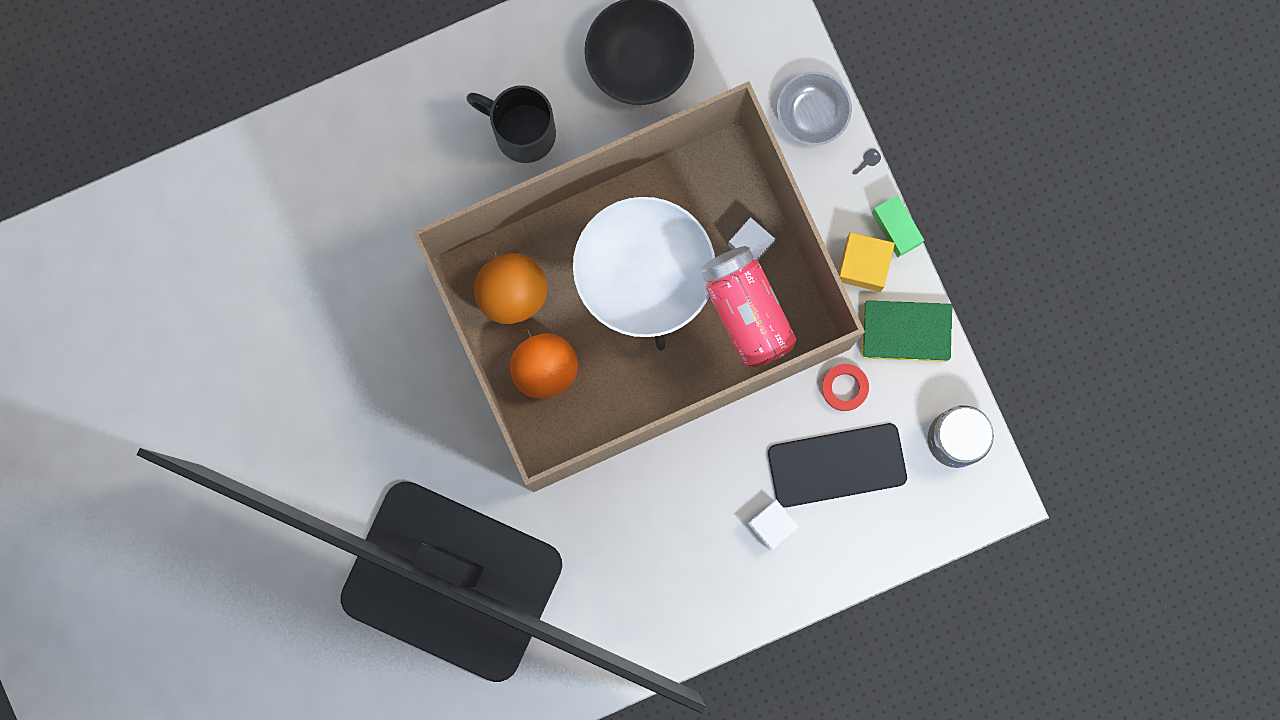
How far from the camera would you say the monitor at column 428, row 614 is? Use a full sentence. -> As far as I can tell, the monitor at column 428, row 614 is 3.14m from the camera.
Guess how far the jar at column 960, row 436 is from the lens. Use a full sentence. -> The camera is separated from the jar at column 960, row 436 by 3.07m.
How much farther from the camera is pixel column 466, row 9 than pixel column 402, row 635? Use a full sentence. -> Behind pixel column 402, row 635, at a greater camera distance, sits pixel column 466, row 9, by 0.91m.
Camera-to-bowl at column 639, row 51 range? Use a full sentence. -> From where the picture was taken, the bowl at column 639, row 51 is about 3.20m away.
